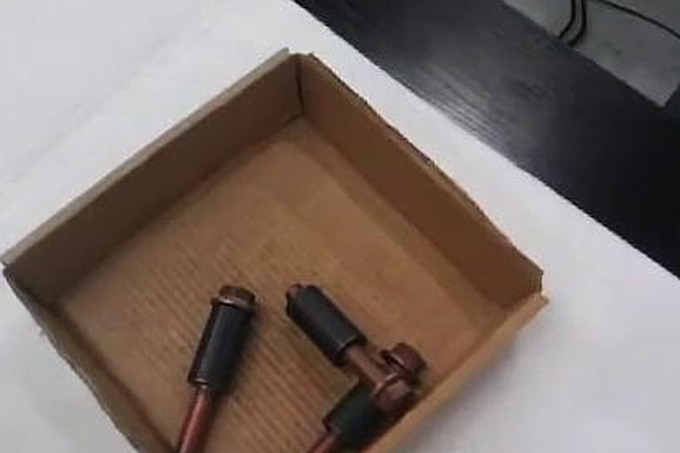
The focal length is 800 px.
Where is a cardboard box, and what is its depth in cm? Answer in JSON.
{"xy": [153, 180], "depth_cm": 33.8}
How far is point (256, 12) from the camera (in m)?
0.40
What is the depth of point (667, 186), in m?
0.38
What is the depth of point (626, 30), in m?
1.30
